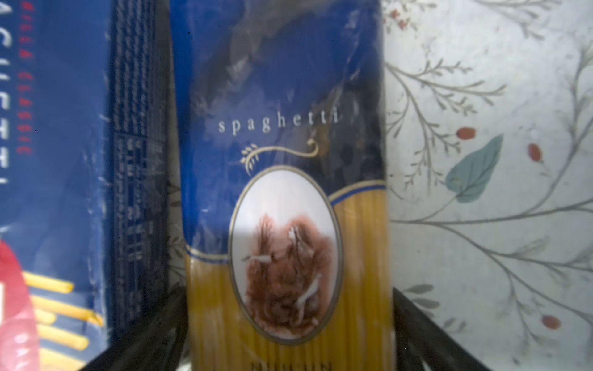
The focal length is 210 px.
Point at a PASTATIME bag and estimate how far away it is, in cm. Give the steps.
Pixel: (279, 76)
Opposite edges: (182, 189), (384, 181)
Apparent size = sqrt((384 - 182)^2 + (189 - 181)^2) = 202 px
Real size: about 7.3 cm
Depth = focal length * real size / apparent size = 210 * 7.3 / 202 = 7.6 cm
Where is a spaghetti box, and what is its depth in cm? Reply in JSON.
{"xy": [85, 56], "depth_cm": 6.4}
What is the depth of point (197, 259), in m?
0.075
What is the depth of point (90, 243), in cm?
6.5
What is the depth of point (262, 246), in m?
0.072
